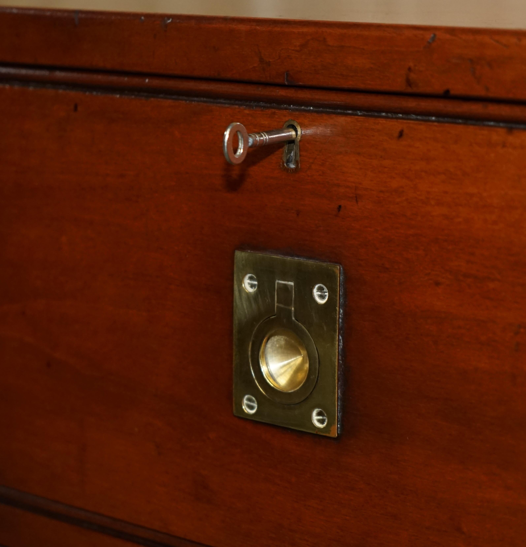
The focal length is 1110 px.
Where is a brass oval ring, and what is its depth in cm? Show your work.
Location: (258, 369)
Edges: (273, 316), (293, 403)
Size in the image = √((293 − 273)² + (403 − 316)²) = 89 px
Real size ≈ 3.9 cm
Depth = focal length × real size ÷ size in the image = 1110 × 3.9 ÷ 89 = 48.6 cm
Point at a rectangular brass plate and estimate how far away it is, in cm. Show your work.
Location: (292, 313)
Edges: (279, 257), (296, 428)
Size in the image = √((296 − 279)² + (428 − 257)²) = 172 px
Real size ≈ 7.4 cm
Depth = focal length × real size ÷ size in the image = 1110 × 7.4 ÷ 172 = 47.8 cm
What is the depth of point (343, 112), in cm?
45.6
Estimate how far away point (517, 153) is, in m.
0.428
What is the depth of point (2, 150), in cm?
54.0
